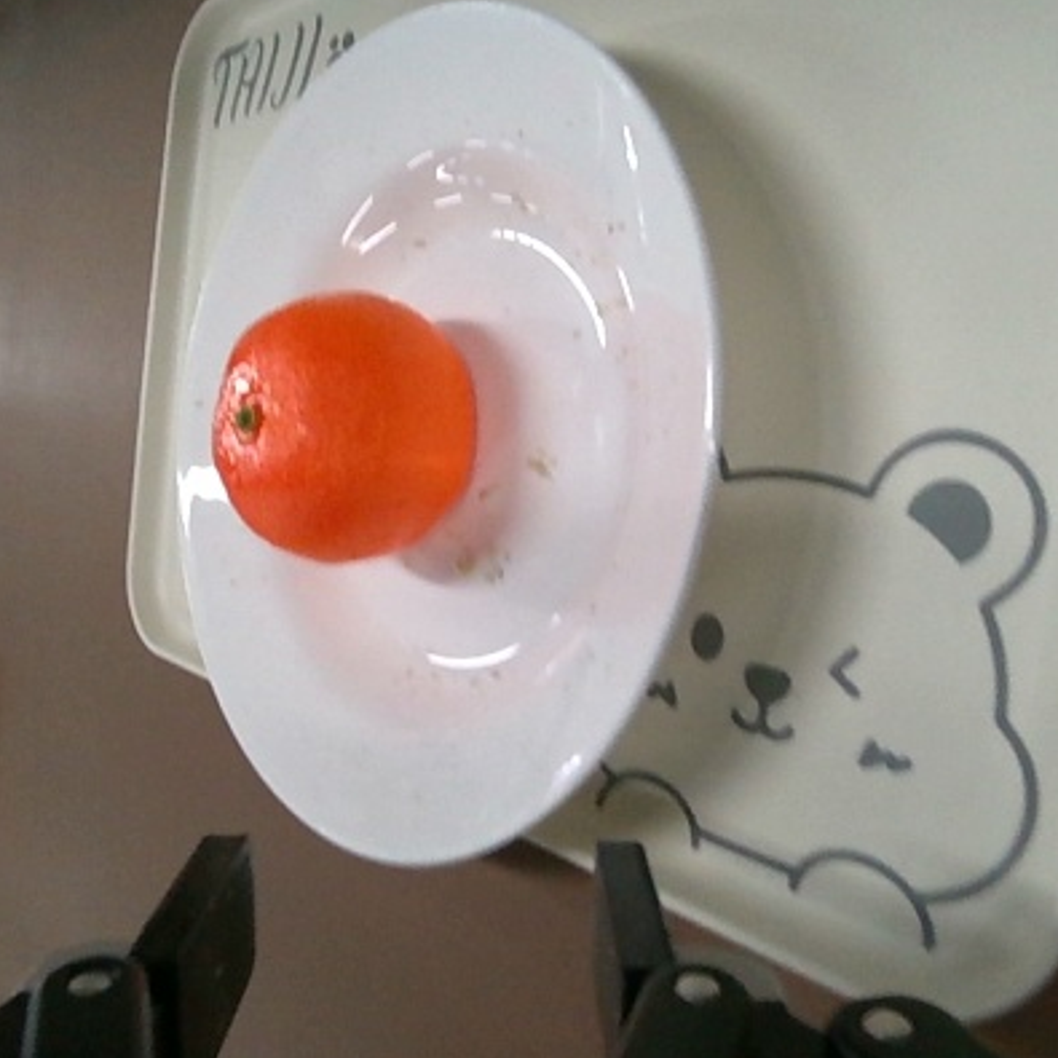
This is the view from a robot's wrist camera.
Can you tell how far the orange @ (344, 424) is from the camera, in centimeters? 25.8 cm
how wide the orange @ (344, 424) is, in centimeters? 7.0 cm
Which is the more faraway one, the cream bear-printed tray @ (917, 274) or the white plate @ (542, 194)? the white plate
